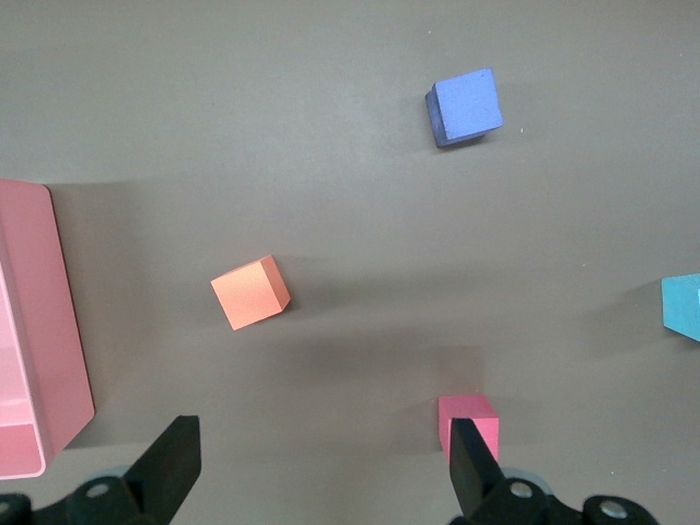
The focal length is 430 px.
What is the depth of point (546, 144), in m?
0.489
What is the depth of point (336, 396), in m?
0.542
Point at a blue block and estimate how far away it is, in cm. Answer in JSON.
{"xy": [463, 103], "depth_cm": 42.6}
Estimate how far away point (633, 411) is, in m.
0.543
